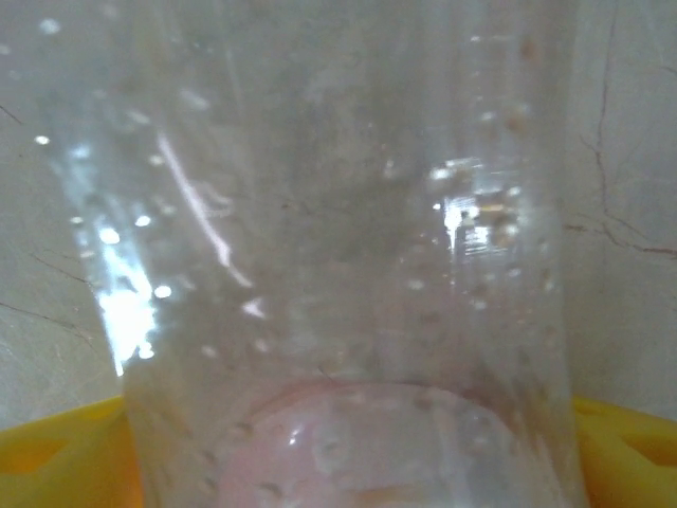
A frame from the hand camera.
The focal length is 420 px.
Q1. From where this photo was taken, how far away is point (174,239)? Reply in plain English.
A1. 8.4 cm or so.

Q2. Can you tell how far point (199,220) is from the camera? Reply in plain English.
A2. 8.2 cm, roughly.

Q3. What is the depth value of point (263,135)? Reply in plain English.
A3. I'd say 7.9 cm.

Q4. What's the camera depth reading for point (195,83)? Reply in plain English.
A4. It's 7.9 cm away.

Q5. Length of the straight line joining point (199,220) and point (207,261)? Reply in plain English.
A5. Around 0.8 cm.

